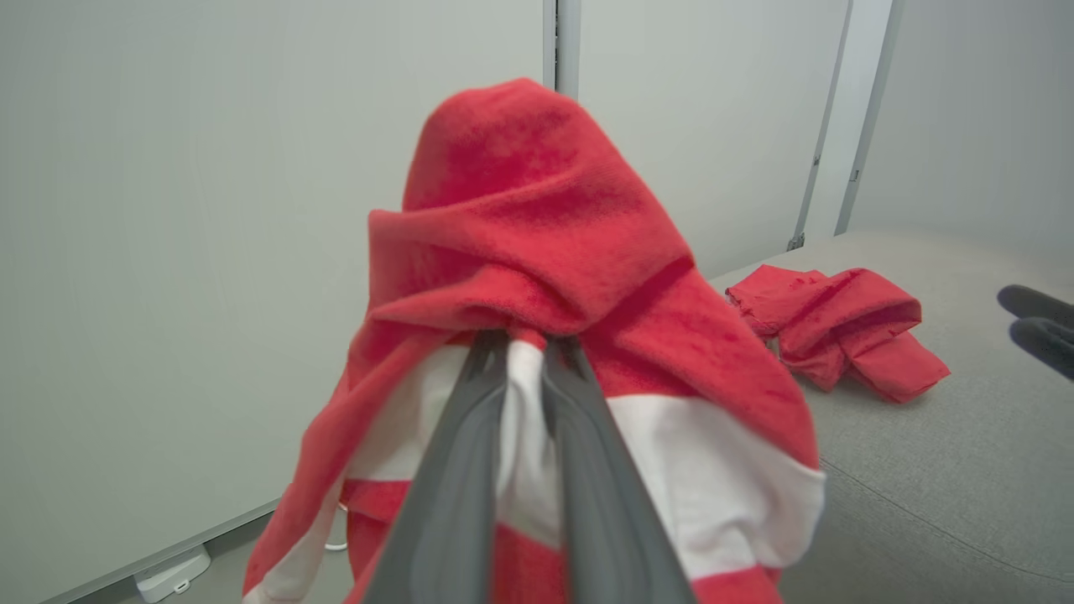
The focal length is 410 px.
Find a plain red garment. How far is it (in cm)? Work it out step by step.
Location: (841, 317)
Edges: (828, 390), (848, 270)
Size in the image = √((848 - 828)² + (390 - 270)²) = 122 px
Physical size ≈ 13.0 cm
Distance from the camera = focal length × physical size / size in the image = 410 × 13.0 / 122 = 43.7 cm
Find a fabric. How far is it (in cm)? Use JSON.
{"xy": [531, 248], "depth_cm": 9.0}
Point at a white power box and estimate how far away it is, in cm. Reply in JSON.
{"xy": [165, 580], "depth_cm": 58.1}
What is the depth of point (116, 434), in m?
0.503
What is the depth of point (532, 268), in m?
0.088
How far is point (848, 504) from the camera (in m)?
0.358
